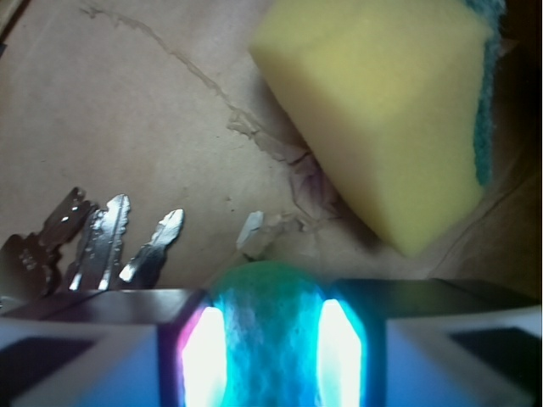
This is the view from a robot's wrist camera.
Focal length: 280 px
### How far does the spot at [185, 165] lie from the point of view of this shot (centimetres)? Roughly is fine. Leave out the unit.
8

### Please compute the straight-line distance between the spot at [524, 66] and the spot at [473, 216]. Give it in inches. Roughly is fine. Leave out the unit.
2

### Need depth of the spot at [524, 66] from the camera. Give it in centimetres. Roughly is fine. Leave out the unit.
7

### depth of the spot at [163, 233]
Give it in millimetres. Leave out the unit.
85

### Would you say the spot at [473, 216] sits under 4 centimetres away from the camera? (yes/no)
No

